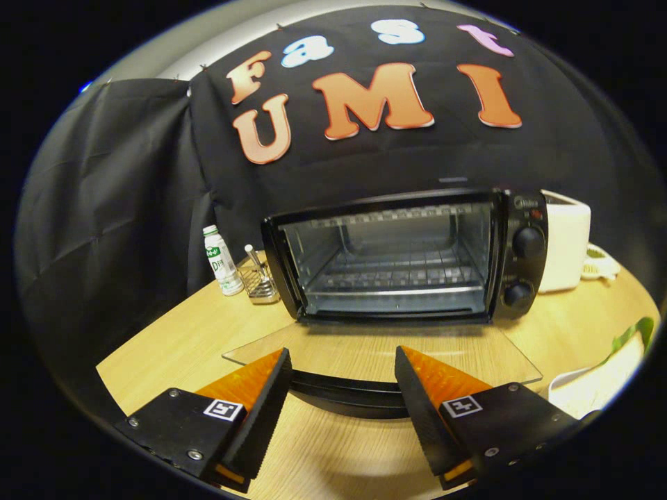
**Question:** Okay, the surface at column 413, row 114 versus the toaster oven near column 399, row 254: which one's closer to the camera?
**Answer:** the toaster oven near column 399, row 254

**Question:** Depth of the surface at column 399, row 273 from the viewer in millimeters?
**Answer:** about 335mm

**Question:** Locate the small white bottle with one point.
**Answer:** column 221, row 260

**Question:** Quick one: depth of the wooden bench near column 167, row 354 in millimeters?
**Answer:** about 287mm

